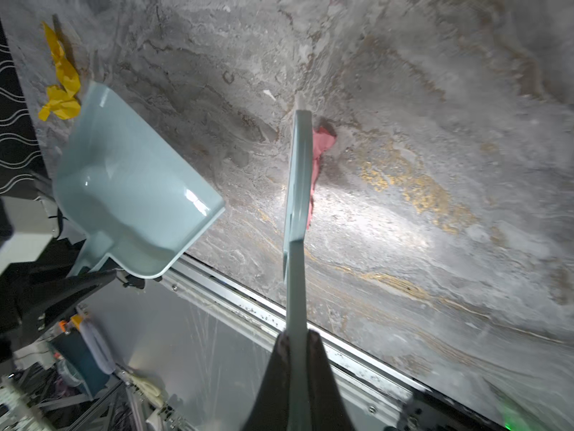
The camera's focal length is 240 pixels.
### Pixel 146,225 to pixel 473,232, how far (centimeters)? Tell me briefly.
About 29.4 cm apart.

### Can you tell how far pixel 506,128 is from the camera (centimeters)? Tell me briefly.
Close to 16.1 cm.

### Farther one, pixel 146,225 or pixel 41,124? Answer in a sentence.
I'd go with pixel 41,124.

